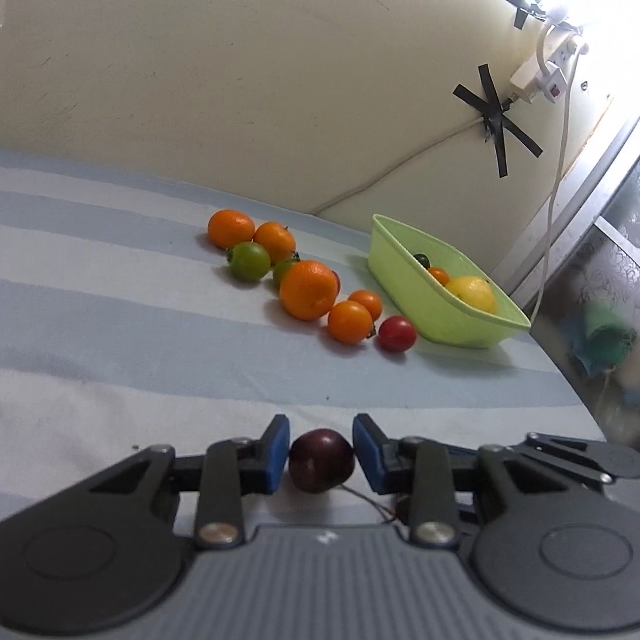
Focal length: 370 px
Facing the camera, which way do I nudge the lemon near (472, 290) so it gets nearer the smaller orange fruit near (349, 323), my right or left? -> right
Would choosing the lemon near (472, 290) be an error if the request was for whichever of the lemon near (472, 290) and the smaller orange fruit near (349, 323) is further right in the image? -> no
